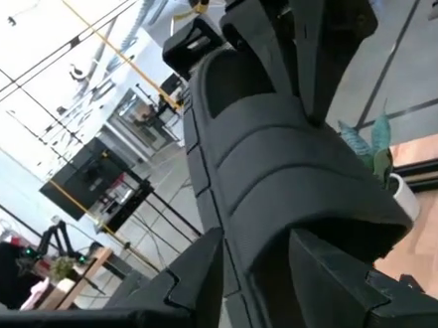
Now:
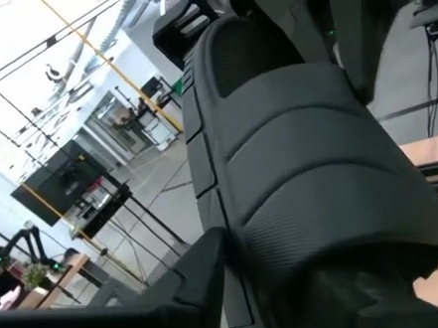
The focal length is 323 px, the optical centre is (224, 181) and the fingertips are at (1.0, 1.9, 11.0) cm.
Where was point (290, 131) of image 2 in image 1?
[261, 144]
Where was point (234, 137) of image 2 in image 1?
[222, 149]
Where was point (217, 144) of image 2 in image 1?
[209, 154]
